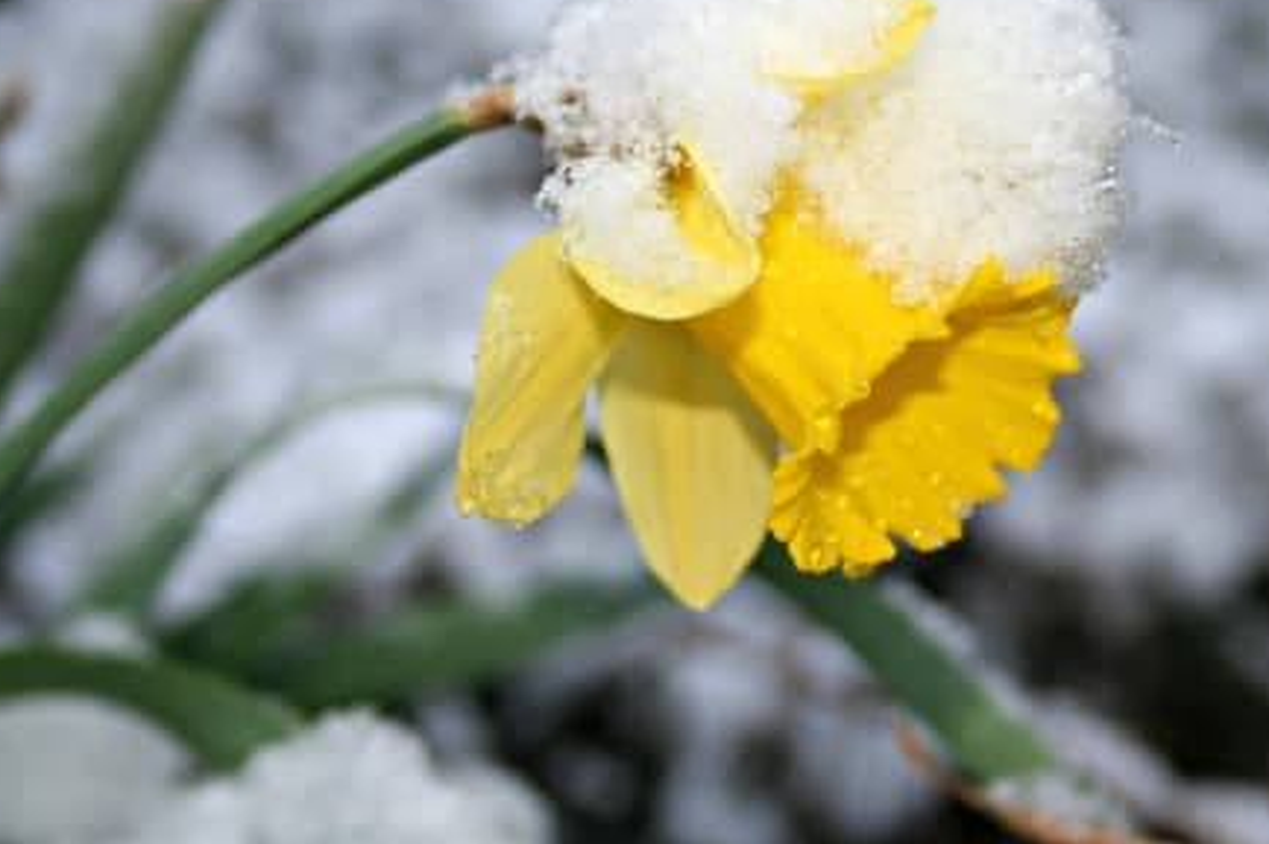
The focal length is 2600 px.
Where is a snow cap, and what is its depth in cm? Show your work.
Pixel: (839, 98)
Edges: (511, 80), (1126, 109)
Size in pixels = sqrt((1126 - 511)**2 + (109 - 80)**2) = 616 px
Real size ~ 6.0 cm
Depth = focal length * real size / size in pixels = 2600 * 6.0 / 616 = 25.3 cm
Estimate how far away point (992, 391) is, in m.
0.27
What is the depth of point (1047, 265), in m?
0.25
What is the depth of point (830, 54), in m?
0.25
